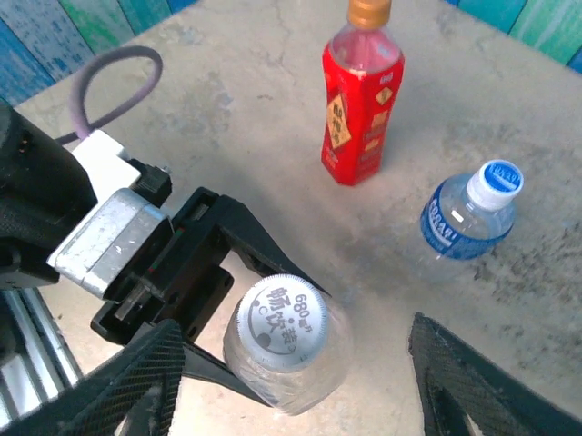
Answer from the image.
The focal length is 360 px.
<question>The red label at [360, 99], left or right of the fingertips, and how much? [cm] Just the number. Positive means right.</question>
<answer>5</answer>
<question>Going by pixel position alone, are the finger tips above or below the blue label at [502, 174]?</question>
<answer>below</answer>
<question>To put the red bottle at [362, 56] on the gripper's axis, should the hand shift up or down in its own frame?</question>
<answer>up</answer>
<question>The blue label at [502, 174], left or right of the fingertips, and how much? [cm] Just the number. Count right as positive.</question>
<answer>14</answer>
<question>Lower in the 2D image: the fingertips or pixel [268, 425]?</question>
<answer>pixel [268, 425]</answer>
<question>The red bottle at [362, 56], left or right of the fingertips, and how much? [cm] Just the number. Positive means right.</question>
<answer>5</answer>
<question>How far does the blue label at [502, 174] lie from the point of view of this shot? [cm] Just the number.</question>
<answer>24</answer>
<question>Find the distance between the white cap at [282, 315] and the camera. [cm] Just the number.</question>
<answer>11</answer>
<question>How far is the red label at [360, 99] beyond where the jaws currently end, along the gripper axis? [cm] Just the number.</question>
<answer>24</answer>
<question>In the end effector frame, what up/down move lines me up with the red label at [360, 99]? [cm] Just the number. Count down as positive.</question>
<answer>-2</answer>
